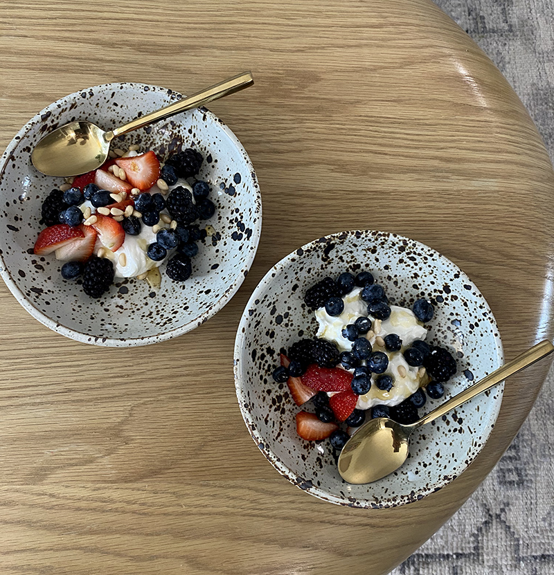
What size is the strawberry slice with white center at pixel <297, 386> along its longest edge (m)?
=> 0.042 m
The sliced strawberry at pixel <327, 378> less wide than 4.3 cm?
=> yep
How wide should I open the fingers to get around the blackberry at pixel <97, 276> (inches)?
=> 1.0 in
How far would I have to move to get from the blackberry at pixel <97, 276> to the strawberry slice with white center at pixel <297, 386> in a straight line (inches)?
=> 6.9 in
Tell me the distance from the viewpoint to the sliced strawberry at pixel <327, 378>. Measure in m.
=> 0.647 m
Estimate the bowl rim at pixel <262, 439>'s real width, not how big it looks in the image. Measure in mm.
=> 199 mm
